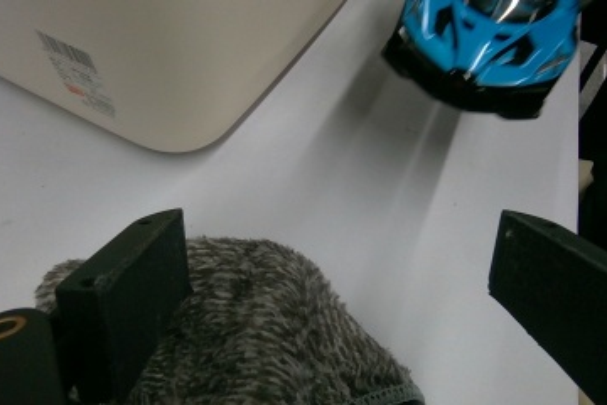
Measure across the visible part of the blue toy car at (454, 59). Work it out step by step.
Physical span ≈ 7.2 cm
Endpoints: (385, 59), (570, 59)
Apparent span = 570 - 385 = 185 px
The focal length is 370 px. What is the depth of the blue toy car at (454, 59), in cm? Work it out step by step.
Depth = focal length · physical span / apparent span = 370 · 7.2 / 185 = 14.4 cm
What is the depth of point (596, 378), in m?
0.069
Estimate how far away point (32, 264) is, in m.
0.156
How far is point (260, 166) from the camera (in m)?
0.196
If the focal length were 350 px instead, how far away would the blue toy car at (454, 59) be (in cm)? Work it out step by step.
Depth = focal length · physical span / apparent span = 350 · 7.2 / 185 = 13.6 cm
